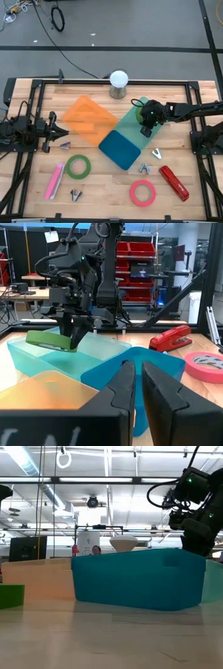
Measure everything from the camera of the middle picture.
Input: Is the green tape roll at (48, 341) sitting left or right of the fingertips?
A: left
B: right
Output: A
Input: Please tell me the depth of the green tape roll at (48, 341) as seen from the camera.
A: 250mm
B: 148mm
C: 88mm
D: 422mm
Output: D
